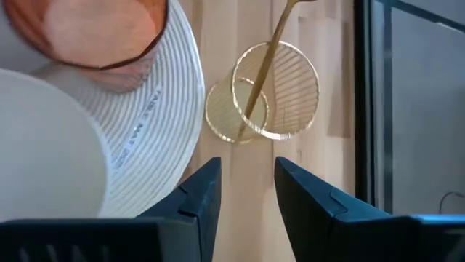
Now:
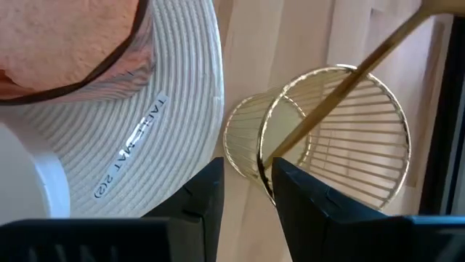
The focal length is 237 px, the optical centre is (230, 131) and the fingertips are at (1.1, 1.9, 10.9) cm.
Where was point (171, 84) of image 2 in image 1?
[165, 77]
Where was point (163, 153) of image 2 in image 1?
[164, 128]
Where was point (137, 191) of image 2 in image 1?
[149, 159]
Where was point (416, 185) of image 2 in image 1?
[350, 137]
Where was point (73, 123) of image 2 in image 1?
[95, 111]
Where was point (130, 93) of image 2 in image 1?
[135, 87]
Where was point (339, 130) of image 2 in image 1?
[290, 99]
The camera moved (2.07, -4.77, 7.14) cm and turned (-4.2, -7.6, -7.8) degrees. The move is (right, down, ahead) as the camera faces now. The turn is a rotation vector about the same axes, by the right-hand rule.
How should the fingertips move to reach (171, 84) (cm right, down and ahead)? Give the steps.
In image 1: (165, 77)
Lens distortion: small
With the camera's turn undone = (165, 77) rotated by (4.2, 7.6, 7.8) degrees = (206, 54)
Shift in x = 206 - 171 = 35 px
Pixels from centre = 206 - 230 = -24 px
Depth = (focal length * move right - pixels from centre * move ahead) / shift = (237 * 2.07 - (-24) * 7.14) / 35 = (490.59 - (-171.36)) / 35 = 661.95 / 35 = 18.9 cm
Right of the camera = (x - centre x) * depth / focal length = (171 - 230) * 18.9 / 237 = -4.7 cm
Down from the camera = (y - centre y) * depth / focal length = (84 - 131) * 18.9 / 237 = -3.7 cm
From the fingertips = (right, down, depth) - fingertips = (-4.7, -3.7, 18.9) - (1.1, 1.9, 10.9) = (-5.8, -5.6, 8.0) cm
Between the fingers? no
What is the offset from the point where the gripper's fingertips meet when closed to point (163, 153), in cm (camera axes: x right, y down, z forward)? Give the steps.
In image 1: (164, 128)
Lens distortion: small
With the camera's turn undone = (164, 128) rotated by (4.2, 7.6, 7.8) degrees = (199, 104)
Shift in y = 104 - 153 = -49 px
Pixels from centre = 104 - 131 = -27 px
Depth = (focal length * move down - pixels from centre * move ahead) / shift = (237 * (-4.77) - (-27) * 7.14) / (-49) = (-1130.49 - (-192.78)) / (-49) = -937.71 / (-49) = 19.1 cm
Right of the camera = (x - centre x) * depth / focal length = (163 - 230) * 19.1 / 237 = -5.4 cm
Down from the camera = (y - centre y) * depth / focal length = (153 - 131) * 19.1 / 237 = 1.8 cm
From the fingertips = (right, down, depth) - fingertips = (-5.4, 1.8, 19.1) - (1.1, 1.9, 10.9) = (-6.5, -0.1, 8.2) cm
Between the fingers? no
